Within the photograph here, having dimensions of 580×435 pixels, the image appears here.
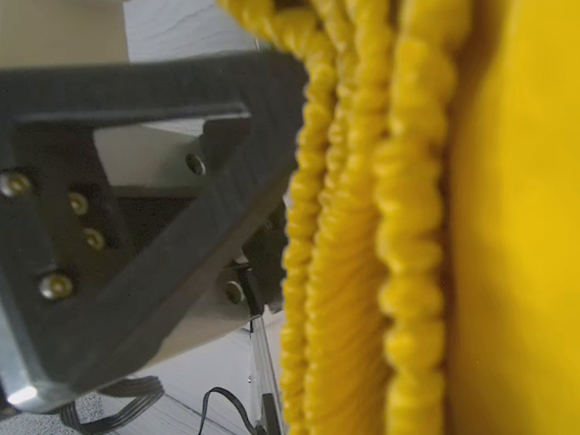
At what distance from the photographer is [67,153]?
0.10 m

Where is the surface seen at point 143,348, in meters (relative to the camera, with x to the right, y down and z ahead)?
(-0.031, 0.028, 0.106)

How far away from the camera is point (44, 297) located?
0.319 ft

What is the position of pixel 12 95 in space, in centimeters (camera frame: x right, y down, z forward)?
(-5.0, -2.1, 10.0)

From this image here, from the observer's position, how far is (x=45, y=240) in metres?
0.10

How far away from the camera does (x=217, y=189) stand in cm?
10.1

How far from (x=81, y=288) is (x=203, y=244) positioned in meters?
0.03

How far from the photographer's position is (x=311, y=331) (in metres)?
0.08

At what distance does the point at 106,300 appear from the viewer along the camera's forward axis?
103 mm

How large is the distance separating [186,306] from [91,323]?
0.02 meters

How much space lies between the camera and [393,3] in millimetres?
59

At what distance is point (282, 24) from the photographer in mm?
69

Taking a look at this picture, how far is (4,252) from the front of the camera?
94 millimetres

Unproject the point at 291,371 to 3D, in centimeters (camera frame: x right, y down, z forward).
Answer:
(0.1, 2.8, 8.5)

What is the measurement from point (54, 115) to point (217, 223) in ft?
0.12
